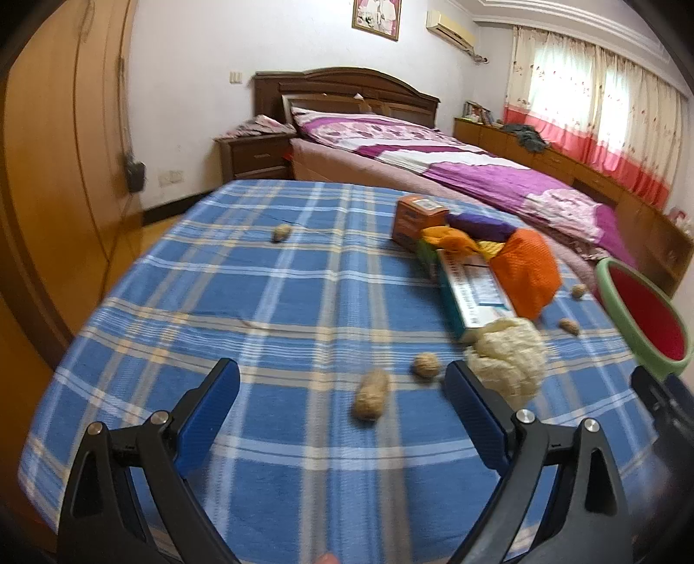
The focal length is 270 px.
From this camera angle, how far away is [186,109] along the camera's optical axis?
4.091ft

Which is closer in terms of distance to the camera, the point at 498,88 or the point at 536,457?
the point at 536,457

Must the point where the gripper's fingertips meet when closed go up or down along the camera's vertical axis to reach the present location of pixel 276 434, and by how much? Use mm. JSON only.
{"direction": "down", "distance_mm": 42}

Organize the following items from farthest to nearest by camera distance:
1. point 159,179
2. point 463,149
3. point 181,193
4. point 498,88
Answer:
point 498,88
point 463,149
point 181,193
point 159,179

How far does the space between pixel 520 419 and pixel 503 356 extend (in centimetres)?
7.5

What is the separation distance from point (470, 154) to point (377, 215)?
1.69 m

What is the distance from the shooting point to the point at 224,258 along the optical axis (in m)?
0.24

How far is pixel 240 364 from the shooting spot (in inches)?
6.00

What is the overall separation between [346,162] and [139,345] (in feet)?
4.10

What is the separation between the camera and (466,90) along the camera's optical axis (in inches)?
102.72

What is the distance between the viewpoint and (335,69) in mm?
1631

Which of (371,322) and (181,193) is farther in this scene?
(181,193)

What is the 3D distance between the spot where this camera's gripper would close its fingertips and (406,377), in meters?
0.05

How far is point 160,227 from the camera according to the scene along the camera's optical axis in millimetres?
1490

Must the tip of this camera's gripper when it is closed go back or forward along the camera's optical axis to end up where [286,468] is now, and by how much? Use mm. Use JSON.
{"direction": "back", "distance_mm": 24}

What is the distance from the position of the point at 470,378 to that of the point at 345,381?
0.08m

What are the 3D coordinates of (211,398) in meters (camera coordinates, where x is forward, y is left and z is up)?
(0.082, 0.048, -0.040)

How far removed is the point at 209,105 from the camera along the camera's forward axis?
52.36 inches

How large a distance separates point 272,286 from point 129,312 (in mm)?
132

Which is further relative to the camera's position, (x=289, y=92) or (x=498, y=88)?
(x=498, y=88)

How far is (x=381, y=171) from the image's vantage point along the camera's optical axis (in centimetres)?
106.4

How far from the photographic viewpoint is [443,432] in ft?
0.41

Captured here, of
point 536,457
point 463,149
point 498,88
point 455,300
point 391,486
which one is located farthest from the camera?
point 498,88

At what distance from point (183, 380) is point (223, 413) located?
2.74 inches

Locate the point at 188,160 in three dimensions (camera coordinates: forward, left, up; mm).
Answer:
(1466, 1086, 879)

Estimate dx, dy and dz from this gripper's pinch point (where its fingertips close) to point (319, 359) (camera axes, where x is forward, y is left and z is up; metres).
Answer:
(0.032, 0.015, -0.010)

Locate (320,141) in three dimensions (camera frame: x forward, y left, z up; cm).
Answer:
(147.7, 14.9, 90.5)
